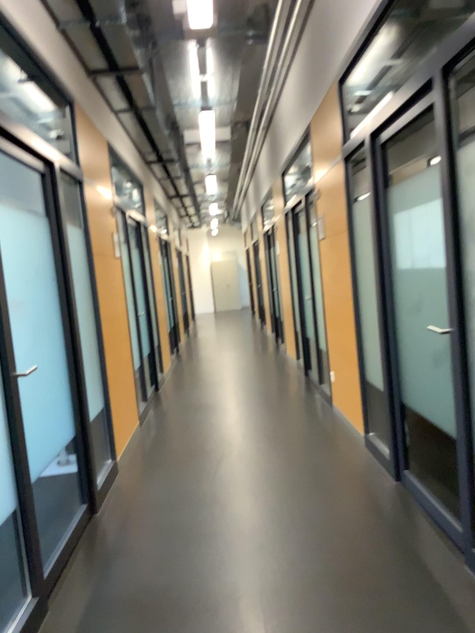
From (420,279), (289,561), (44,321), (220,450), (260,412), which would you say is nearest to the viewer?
(289,561)

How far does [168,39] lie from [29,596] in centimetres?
395

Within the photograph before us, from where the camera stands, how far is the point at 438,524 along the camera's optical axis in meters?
2.56

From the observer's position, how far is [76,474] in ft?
11.3

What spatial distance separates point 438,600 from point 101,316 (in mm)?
2726

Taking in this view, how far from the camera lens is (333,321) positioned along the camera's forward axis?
14.4ft

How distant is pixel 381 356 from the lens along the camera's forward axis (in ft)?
10.6

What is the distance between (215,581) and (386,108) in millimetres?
2399

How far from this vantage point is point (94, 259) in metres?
3.78

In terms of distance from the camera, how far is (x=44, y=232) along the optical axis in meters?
2.85

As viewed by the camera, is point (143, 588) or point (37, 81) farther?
point (37, 81)

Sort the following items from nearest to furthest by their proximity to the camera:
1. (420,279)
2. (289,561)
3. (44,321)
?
(289,561) → (420,279) → (44,321)

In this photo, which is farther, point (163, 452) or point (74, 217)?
point (163, 452)

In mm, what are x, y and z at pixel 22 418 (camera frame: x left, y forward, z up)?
(1148, 2787, -549)

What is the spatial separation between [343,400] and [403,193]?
7.08 ft

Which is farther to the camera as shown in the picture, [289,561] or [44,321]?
[44,321]

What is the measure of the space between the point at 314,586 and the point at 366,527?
55cm

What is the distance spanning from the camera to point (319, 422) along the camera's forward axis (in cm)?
446

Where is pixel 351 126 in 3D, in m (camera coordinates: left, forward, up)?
(-0.86, 3.99, 1.43)

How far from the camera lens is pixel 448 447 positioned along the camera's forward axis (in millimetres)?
3420

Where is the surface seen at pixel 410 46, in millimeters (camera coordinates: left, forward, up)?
(-1303, 3971, 2026)

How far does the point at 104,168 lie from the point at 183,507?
277 centimetres

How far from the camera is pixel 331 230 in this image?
421 centimetres
